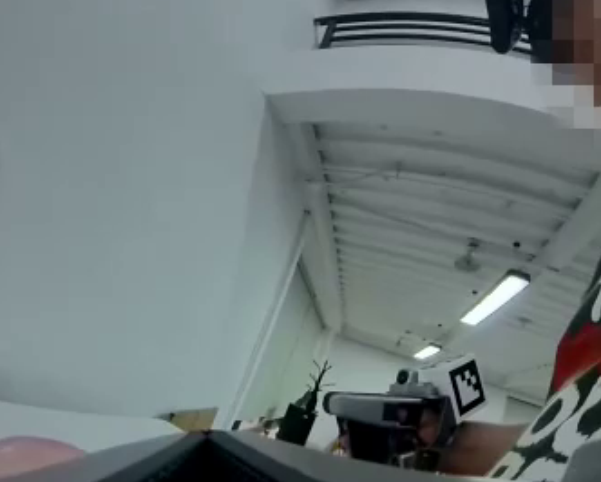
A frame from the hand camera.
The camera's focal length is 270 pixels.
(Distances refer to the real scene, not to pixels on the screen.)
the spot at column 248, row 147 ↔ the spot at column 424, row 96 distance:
0.85 meters
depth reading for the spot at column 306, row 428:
3.04 meters
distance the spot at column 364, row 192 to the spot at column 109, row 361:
2.19 meters
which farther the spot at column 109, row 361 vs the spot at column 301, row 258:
the spot at column 301, row 258
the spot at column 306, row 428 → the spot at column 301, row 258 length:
2.17 meters
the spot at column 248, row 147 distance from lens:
1.37 meters
